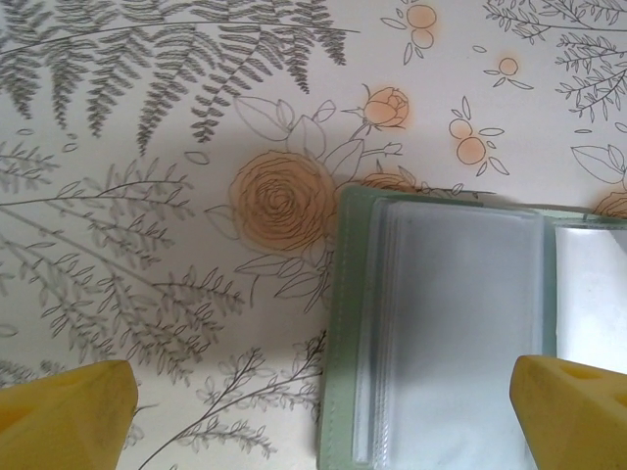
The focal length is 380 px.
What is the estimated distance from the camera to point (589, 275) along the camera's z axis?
15.0 cm

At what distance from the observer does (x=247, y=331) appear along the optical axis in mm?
140

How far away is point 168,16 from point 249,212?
8.5cm

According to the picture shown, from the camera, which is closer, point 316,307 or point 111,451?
point 111,451

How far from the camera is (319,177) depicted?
0.489 feet

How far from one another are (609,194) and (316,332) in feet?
0.451

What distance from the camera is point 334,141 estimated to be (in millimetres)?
151

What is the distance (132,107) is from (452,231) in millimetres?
130

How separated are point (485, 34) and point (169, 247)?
0.158m

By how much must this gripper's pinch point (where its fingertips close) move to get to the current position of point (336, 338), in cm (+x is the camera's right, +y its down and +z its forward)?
(0.6, 0.4, 4.9)

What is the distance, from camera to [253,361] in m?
0.139

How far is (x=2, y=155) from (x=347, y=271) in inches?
5.26

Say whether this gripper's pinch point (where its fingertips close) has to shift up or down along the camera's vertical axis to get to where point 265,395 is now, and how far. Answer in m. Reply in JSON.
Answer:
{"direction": "down", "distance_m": 0.024}

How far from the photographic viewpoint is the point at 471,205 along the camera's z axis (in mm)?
154

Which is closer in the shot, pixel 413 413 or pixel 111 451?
pixel 111 451

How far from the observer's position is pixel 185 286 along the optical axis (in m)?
0.140

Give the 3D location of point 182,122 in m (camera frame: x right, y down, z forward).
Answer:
(-0.052, -0.043, 0.146)

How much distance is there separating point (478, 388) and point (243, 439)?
0.291 ft

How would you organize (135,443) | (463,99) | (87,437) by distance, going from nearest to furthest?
1. (87,437)
2. (135,443)
3. (463,99)

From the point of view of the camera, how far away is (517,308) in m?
0.145

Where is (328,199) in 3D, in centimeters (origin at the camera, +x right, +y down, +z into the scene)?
(0.5, -1.4, 14.8)

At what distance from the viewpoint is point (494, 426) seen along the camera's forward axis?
0.143m

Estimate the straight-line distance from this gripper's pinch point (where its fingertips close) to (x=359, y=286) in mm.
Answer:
54

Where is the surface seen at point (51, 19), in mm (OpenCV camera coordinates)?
(-102, -83, 145)

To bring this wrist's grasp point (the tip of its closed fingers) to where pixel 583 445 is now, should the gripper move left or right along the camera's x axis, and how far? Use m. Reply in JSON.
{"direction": "right", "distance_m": 0.048}

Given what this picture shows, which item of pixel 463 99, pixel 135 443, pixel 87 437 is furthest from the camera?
pixel 463 99

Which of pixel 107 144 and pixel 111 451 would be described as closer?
pixel 111 451
